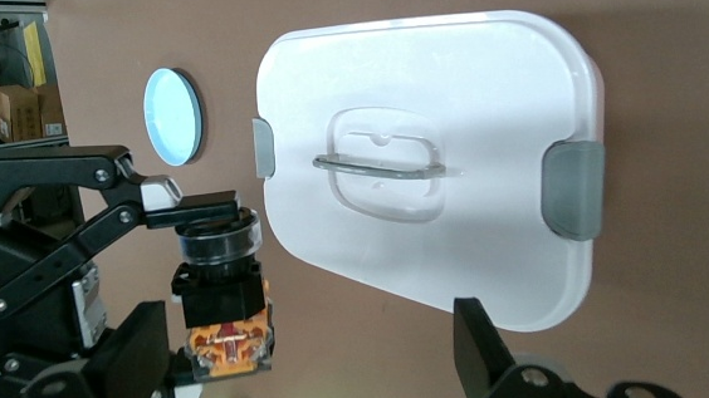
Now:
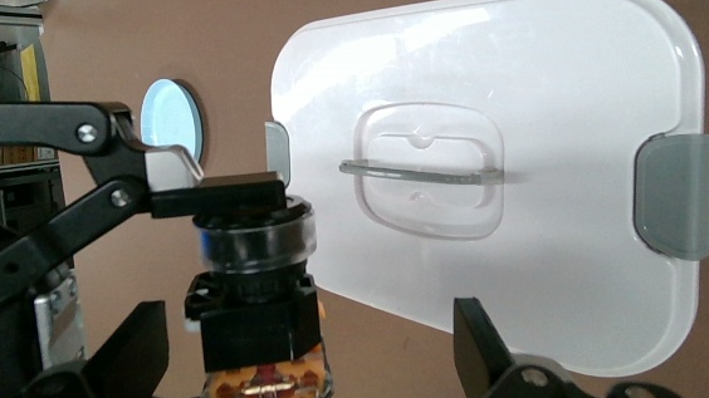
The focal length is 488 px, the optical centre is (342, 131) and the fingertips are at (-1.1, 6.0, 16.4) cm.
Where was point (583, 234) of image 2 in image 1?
[505, 219]
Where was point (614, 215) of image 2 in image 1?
[527, 205]
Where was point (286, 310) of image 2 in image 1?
[239, 288]
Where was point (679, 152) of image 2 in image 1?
[574, 157]
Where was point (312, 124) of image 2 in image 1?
[292, 122]
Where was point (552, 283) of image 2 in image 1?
[482, 258]
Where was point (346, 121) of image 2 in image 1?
[320, 120]
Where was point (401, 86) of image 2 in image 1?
[364, 92]
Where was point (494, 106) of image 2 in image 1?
[437, 112]
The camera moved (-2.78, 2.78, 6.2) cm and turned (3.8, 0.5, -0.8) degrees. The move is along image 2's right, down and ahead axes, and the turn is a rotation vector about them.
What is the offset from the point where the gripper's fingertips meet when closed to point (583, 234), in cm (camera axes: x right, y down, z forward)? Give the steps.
In image 1: (505, 219)
Lens distortion: small
Corrected for the turn = (505, 219) rotated by (-3.8, -0.5, 0.8) degrees = (501, 255)
Shift in x = 501 - 583 = -82 px
Pixels from centre = 501 - 342 = 159 px
Depth = (focal length * move right - pixels from centre * move ahead) / shift = (488 * (-2.78) - 159 * 6.2) / (-82) = (-1356.64 - 985.8) / (-82) = -2342.44 / (-82) = 28.6 cm
Right of the camera = (x - centre x) * depth / focal length = (583 - 342) * 28.6 / 488 = 14.1 cm
Down from the camera = (y - centre y) * depth / focal length = (234 - 131) * 28.6 / 488 = 6.0 cm
From the fingertips = (right, down, depth) - fingertips = (14.1, 6.0, 28.6) - (-1.1, 6.0, 16.4) = (15.2, 0.0, 12.2) cm
If I closed now, would that point be between the fingertips? no
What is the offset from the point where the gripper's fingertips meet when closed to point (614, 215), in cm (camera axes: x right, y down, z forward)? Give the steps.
In image 1: (527, 205)
Lens distortion: small
Corrected for the turn = (527, 205) rotated by (-3.8, -0.5, 0.8) degrees = (523, 241)
Shift in x = 523 - 614 = -91 px
Pixels from centre = 523 - 342 = 181 px
Depth = (focal length * move right - pixels from centre * move ahead) / shift = (488 * (-2.78) - 181 * 6.2) / (-91) = (-1356.64 - 1122.2) / (-91) = -2478.84 / (-91) = 27.2 cm
Right of the camera ≈ 15.3 cm
Down from the camera ≈ 4.8 cm
From the fingertips = (right, down, depth) - fingertips = (15.3, 4.8, 27.2) - (-1.1, 6.0, 16.4) = (16.4, -1.2, 10.8) cm
If I closed now, would that point be between the fingertips? no
